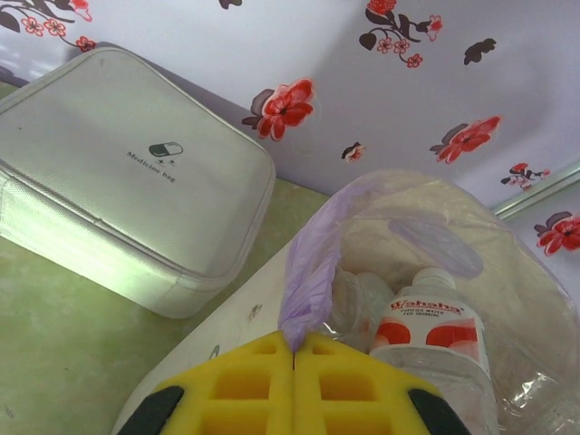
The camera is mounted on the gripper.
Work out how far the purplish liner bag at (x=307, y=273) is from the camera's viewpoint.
About 4.2 inches.
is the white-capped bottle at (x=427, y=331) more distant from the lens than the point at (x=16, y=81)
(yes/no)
no
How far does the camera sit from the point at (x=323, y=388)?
About 2.8 inches.
